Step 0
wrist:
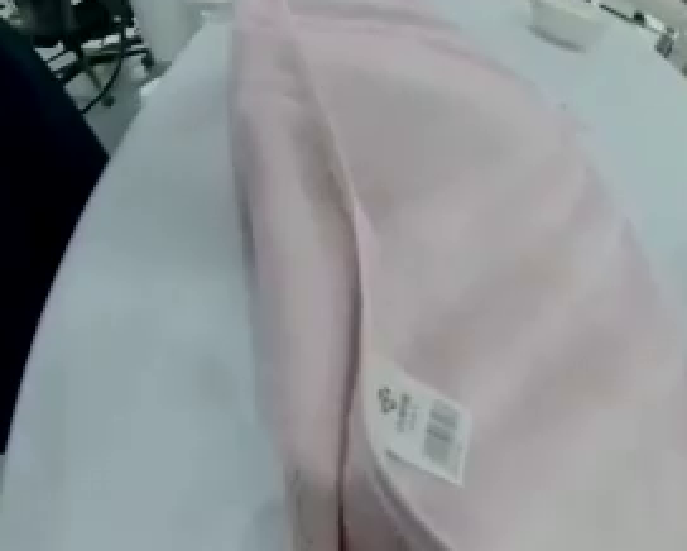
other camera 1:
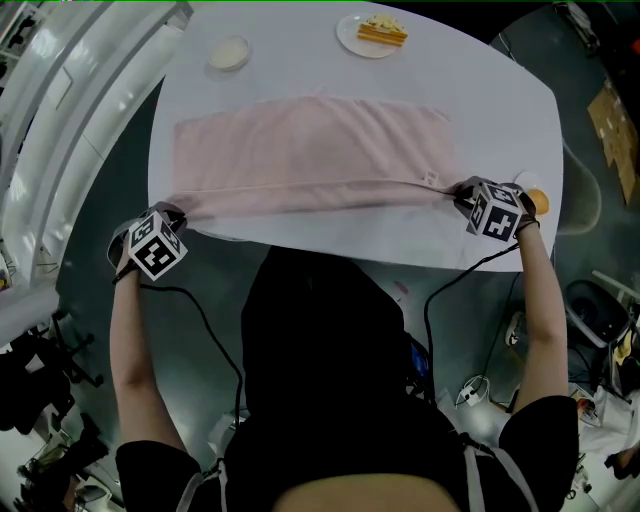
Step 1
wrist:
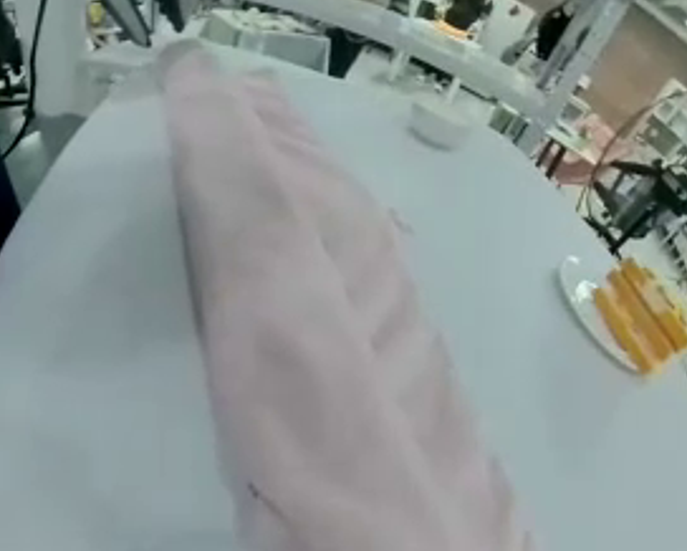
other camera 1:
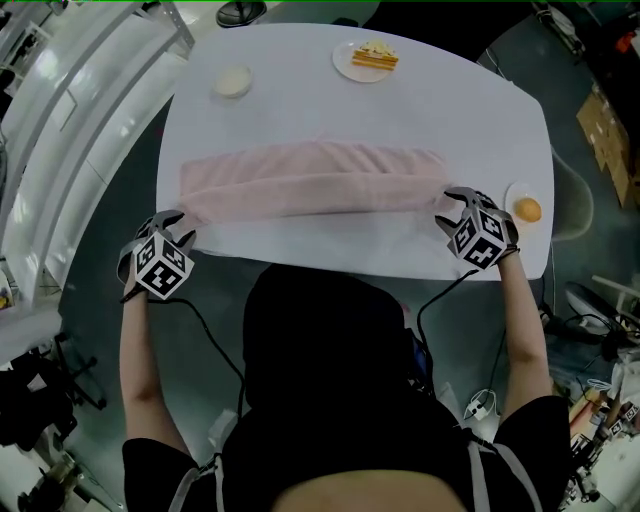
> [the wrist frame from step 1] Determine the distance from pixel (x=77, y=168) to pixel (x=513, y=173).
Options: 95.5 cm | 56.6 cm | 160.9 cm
56.6 cm
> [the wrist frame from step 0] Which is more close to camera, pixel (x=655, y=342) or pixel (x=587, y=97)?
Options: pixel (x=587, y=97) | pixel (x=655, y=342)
pixel (x=655, y=342)
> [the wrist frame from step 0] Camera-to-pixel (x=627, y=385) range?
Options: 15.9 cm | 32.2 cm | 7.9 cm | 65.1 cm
15.9 cm
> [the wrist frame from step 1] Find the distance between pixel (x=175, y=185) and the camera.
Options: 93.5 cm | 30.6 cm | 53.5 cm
30.6 cm
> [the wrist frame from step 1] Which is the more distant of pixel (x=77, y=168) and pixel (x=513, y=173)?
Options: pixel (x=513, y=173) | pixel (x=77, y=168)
pixel (x=513, y=173)
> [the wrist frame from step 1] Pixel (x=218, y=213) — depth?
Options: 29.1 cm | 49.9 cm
29.1 cm
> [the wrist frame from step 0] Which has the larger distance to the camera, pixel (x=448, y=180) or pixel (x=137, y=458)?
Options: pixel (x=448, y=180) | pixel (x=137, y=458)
pixel (x=448, y=180)
